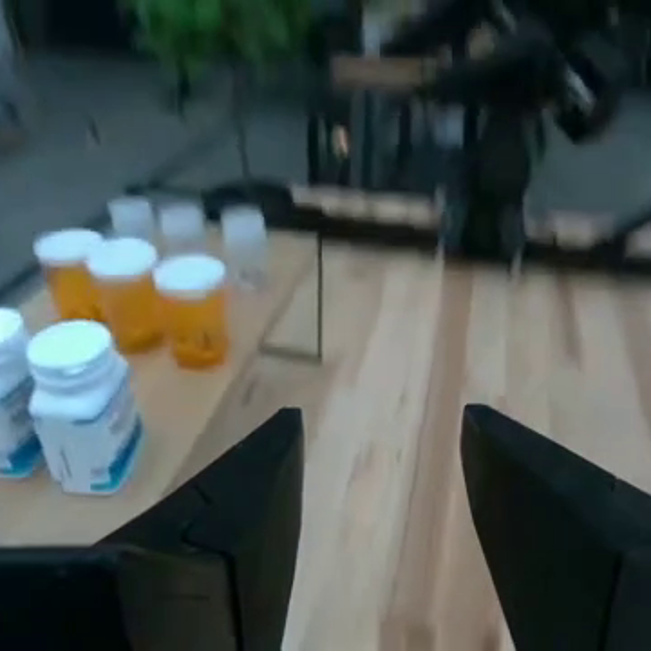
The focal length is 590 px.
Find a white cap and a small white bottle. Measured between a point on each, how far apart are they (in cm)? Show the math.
White cap: pixel (190, 273), depth ≈ 37.4 cm
Small white bottle: pixel (82, 405), depth ≈ 27.5 cm
Gap across the image ≈ 7.7 cm
Depth gap = 37.4 - 27.5 = 9.9 cm
Straight-line distance = sqrt(gap across the image^2 + depth gap^2) = sqrt(7.7^2 + 9.9^2) = 12.5 cm
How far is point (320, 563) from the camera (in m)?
0.444
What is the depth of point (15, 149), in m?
3.191
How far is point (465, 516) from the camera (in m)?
0.483
